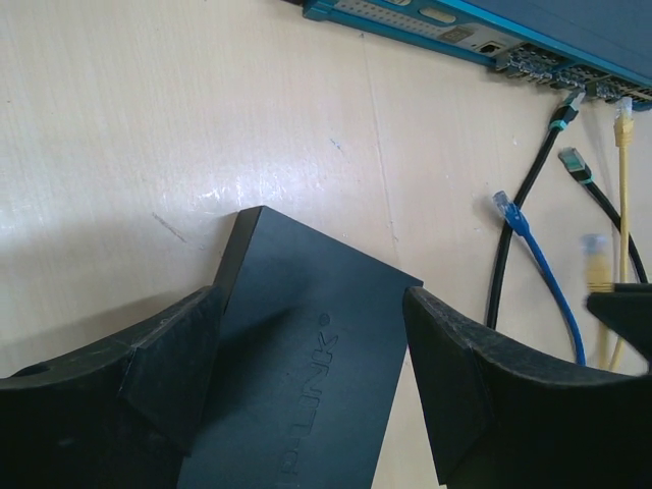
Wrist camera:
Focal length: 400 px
Find the depth of the spot at pixel [266, 186].
7.3 inches.
In terms of distance to the camera, which is greater: the spot at pixel [556, 31] or the spot at pixel [43, 23]?
The spot at pixel [556, 31].
Camera distance of the spot at pixel [211, 389]?
5.8 inches.
Distance between the spot at pixel [43, 23] and the spot at pixel [21, 359] please
4.6 inches.
Is the spot at pixel [21, 359] more distant from the camera than 9 inches?
No.
From where this photo was taken, how far away is the spot at pixel [481, 172]?
10.9 inches.
Depth estimate for the spot at pixel [235, 308], please.
6.0 inches.
need distance the spot at pixel [481, 172] to the spot at pixel [235, 308]
8.0 inches.
